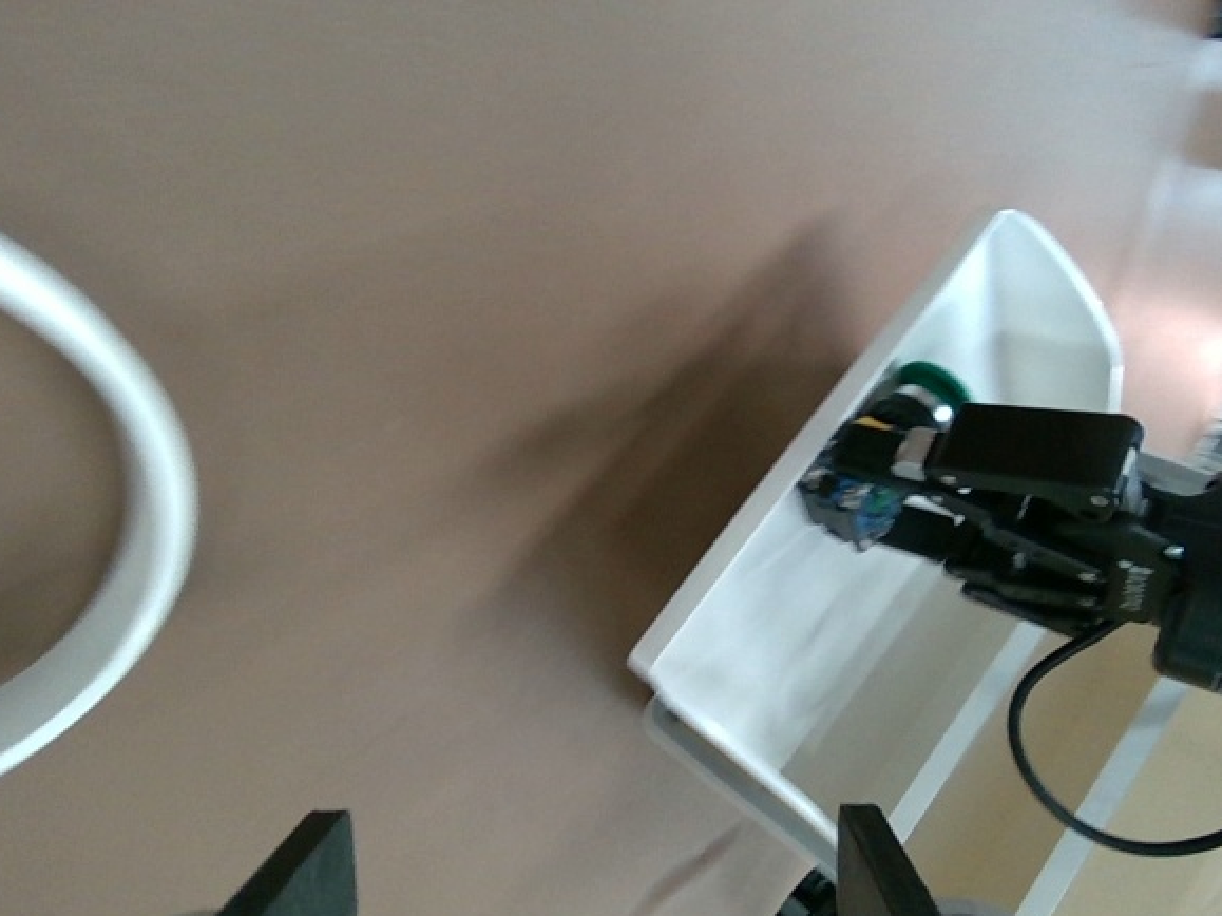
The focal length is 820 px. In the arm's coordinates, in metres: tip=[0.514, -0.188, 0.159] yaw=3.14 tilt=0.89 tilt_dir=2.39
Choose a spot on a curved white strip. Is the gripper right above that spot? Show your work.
Curved white strip: pixel (77, 674)
Going straight down, the gripper lands at: (269, 481)
Gap right in the picture ~ -0.071 m
Gap up in the picture ~ -0.026 m
Picture right, in the arm's axes = (cos(yaw), sin(yaw)) = (cos(3.14), sin(3.14)) = (-1.000, 0.002)
Picture up, in the arm's axes = (-sin(yaw), cos(yaw)) = (-0.002, -1.000)
Move = gap right * picture right + gap up * picture up = -0.071 * (-1.000, 0.002) + (-0.026) * (-0.002, -1.000) = (0.071, 0.026) m
Target = tip + move = (0.514, -0.188) + (0.071, 0.026) = (0.585, -0.162) m
Length of the move = sqrt(0.071**2 + 0.026**2) = 0.076 m
Lined up (within 0.02 m)? 0.076 >= 0.02, so no
